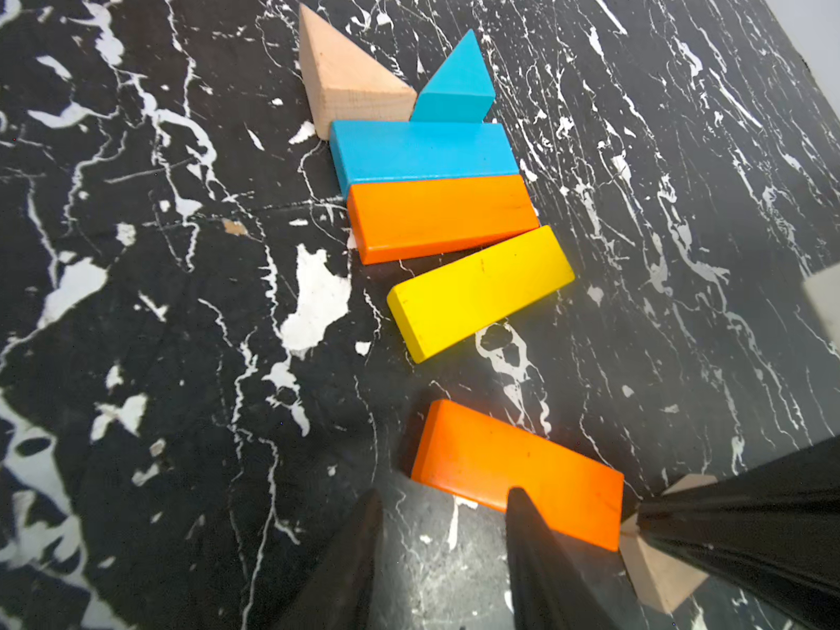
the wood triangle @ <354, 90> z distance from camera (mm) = 142
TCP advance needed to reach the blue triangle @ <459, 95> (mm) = 122
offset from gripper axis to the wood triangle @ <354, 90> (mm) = left: 37; up: 96
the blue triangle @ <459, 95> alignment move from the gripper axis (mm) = right: 6; up: 96
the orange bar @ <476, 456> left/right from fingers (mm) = right: 11
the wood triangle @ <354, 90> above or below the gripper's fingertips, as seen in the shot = above
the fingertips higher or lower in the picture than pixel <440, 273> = lower
